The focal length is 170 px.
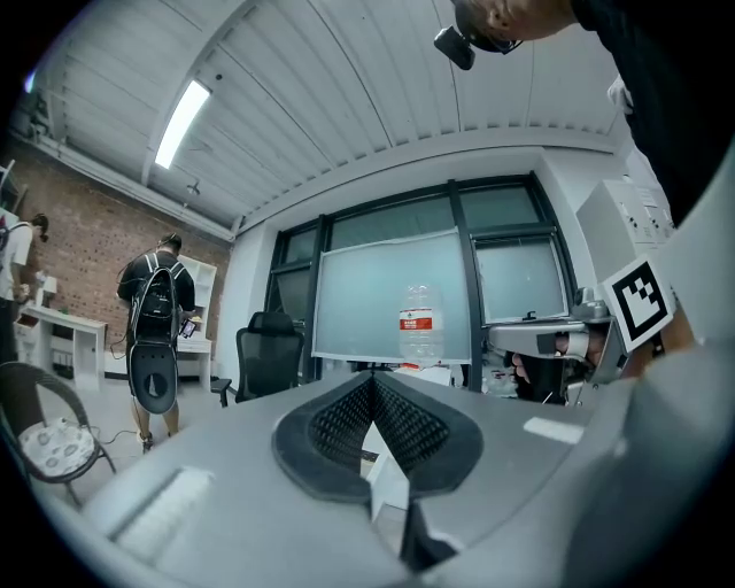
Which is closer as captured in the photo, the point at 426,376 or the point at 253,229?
the point at 426,376

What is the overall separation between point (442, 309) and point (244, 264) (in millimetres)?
2710

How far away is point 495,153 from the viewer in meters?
1.131

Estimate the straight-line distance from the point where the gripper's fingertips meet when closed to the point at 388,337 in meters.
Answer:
1.481

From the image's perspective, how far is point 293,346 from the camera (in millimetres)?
1236

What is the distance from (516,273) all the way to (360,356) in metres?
1.579

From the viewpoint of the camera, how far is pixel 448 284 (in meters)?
1.427

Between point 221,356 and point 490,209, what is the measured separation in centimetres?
399.0

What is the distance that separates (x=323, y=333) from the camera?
1812mm

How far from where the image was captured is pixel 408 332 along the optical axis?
2.679 feet

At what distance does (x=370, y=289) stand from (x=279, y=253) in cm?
162.6

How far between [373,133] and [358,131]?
0.143 metres

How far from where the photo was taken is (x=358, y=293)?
5.734ft

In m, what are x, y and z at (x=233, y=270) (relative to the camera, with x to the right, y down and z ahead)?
(-2.203, -0.316, 2.367)

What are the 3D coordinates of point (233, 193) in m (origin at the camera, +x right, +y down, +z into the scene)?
(-1.915, -1.357, 1.871)

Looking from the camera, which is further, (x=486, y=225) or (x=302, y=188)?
(x=302, y=188)

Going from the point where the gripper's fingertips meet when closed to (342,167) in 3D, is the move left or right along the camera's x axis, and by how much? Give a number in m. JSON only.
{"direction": "left", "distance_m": 0.317}

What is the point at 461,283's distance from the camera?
1387mm

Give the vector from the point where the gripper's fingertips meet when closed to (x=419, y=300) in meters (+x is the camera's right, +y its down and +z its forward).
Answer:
(0.231, -0.004, 0.707)

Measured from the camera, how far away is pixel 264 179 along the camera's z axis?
5.749ft

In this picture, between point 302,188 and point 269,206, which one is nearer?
point 302,188

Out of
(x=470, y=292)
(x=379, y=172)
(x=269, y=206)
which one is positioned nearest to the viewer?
(x=470, y=292)

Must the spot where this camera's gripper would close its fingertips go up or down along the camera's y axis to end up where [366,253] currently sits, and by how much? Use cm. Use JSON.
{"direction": "up", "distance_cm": 44.6}

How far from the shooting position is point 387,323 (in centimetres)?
156.7

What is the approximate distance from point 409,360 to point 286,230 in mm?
2555

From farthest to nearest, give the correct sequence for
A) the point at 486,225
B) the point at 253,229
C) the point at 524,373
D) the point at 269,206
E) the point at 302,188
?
the point at 253,229 > the point at 269,206 > the point at 302,188 > the point at 486,225 > the point at 524,373

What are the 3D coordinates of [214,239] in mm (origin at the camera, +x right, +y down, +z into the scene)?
(-2614, -849, 2262)
